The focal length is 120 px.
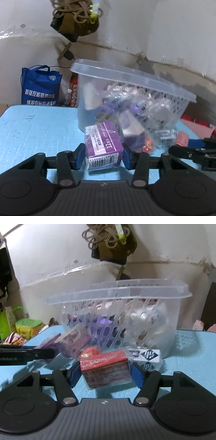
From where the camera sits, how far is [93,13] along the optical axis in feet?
1.671

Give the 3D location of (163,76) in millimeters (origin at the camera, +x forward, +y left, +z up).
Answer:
(1137, -560, 322)

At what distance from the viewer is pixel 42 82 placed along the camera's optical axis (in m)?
0.647

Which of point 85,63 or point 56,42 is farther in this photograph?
point 56,42

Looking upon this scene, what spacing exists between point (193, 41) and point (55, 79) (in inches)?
48.34

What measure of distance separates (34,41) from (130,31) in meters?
0.855

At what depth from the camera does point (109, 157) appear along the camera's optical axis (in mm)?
129

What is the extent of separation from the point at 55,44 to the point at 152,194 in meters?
0.907

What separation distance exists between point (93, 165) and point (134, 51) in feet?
4.116

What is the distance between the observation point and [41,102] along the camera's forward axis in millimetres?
680

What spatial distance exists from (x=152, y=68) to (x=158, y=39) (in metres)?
0.337

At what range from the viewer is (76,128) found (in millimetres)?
253

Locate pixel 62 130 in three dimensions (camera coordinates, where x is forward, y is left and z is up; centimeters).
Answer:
(23.0, 9.0, -4.5)

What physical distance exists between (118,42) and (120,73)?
3.281ft

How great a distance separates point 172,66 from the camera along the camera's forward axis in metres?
1.047

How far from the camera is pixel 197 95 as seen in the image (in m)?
0.853

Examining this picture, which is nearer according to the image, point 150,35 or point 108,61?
point 108,61

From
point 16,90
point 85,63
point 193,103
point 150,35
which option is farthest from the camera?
point 150,35

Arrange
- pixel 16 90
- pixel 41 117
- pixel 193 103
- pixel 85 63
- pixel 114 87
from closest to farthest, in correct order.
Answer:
pixel 114 87, pixel 41 117, pixel 85 63, pixel 16 90, pixel 193 103

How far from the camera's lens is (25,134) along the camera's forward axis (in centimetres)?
18.8

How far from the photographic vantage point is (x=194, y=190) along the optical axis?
1.64 inches

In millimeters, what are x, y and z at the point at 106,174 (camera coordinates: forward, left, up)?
(159, 1, -95)

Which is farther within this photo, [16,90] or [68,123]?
[16,90]
